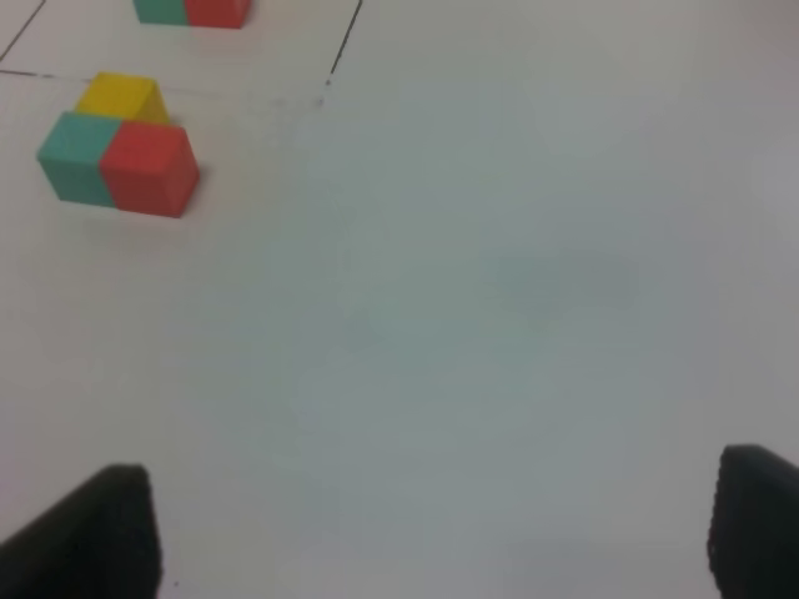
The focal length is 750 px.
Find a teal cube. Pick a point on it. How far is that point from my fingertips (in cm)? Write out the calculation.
Where the fingertips would meet: at (426, 497), depth ≈ 12.0 cm
Teal cube: at (79, 140), depth ≈ 43.6 cm
Ahead = object depth - fingertip depth = 43.6 - 12.0 = 31.6 cm
Right of the fingertips ≈ -18.7 cm
Down from the fingertips ≈ -12.5 cm
Straight-line distance = sqrt(ahead^2 + right^2 + down^2) = sqrt(31.6^2 + (-18.7)^2 + (-12.5)^2) = 38.8 cm
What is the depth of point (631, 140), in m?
0.495
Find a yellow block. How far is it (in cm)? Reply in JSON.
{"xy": [122, 96], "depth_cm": 46.4}
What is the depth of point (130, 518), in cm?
10.9
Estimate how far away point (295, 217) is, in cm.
45.5
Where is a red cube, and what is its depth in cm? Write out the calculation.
Position in the image: (147, 165)
Edges: (100, 161), (198, 175)
Span in the image = sqrt((198 - 100)^2 + (175 - 161)^2) = 99 px
True span ≈ 5.9 cm
Distance = focal length * true span / span in the image = 750 * 5.9 / 99 = 44.7 cm
